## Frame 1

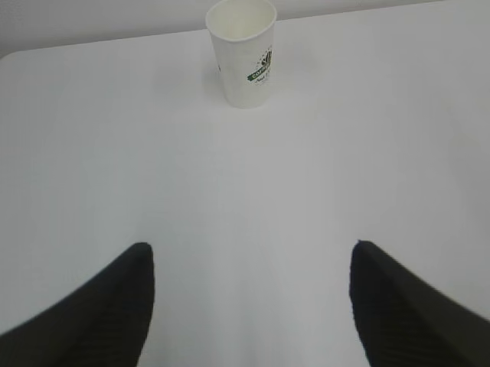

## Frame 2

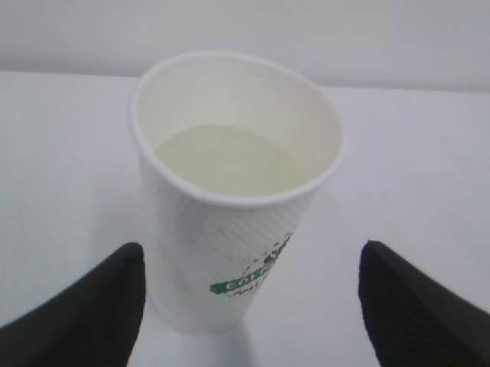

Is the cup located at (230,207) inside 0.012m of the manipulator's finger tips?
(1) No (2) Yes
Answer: 1
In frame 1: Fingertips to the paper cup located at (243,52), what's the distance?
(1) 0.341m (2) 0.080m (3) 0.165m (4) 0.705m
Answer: 1
